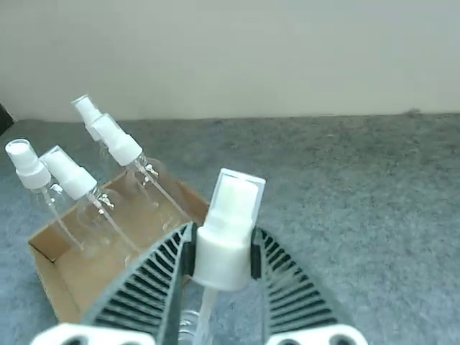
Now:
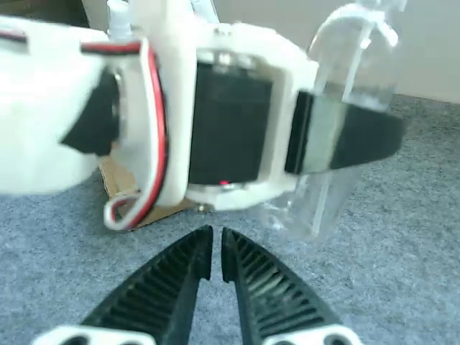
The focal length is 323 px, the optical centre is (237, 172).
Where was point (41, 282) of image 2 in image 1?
out of view
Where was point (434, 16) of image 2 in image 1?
[331, 45]
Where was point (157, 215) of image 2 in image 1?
hidden
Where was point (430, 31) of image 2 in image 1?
[332, 58]
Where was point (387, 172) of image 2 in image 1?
[326, 215]
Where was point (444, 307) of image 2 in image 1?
out of view
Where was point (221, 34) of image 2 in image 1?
out of view
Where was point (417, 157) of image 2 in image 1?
[350, 189]
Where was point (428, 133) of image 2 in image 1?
[355, 157]
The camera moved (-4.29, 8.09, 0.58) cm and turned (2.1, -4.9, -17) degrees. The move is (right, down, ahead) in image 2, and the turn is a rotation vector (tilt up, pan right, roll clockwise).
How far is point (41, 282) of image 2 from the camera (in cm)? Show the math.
Match in image 1: out of view, so can't triangulate
Depth ~ 23.7 cm
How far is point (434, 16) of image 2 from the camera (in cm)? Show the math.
Match in image 1: (331, 45)
Lens distortion: small
Without the rotation = (331, 45) rotated by (-2.1, 4.9, 17) degrees = (393, 92)
Disparity in y = 92 - 16 = 76 px
Pixels from centre = 92 - 172 = -80 px
Depth = (focal length * move down - pixels from centre * move ahead) / disparity = (323 * 8.09 - (-80) * 0.58) / 76 = (2613.07 - (-46.4)) / 76 = 2659.47 / 76 = 35.0 cm
